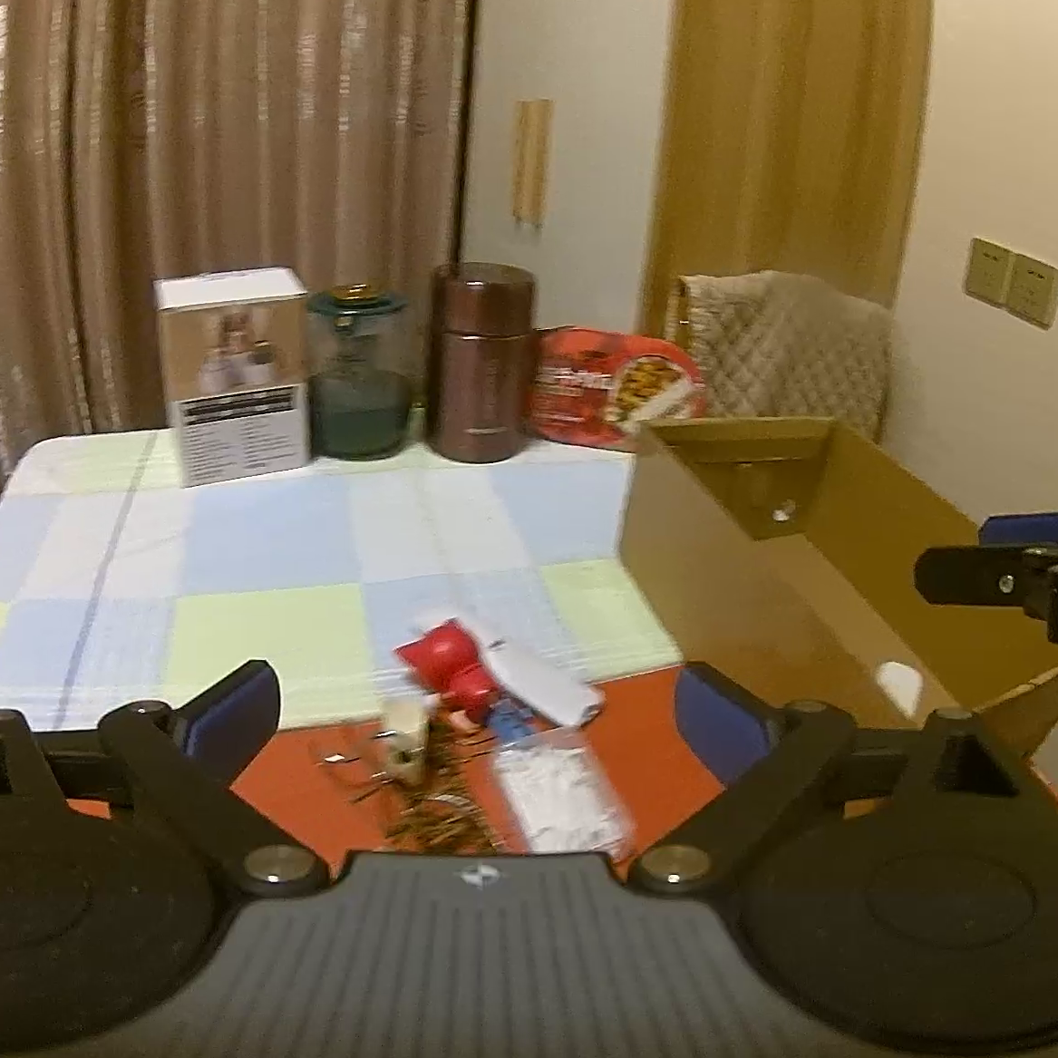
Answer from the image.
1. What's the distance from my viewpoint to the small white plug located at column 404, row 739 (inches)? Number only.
13.9
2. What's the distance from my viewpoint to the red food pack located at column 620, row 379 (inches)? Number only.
28.8
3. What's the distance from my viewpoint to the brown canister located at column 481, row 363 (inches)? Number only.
26.1
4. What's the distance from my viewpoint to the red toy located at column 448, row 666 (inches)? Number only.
16.4
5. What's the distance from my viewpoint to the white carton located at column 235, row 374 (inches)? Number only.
23.2
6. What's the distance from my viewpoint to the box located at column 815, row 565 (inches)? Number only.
23.0
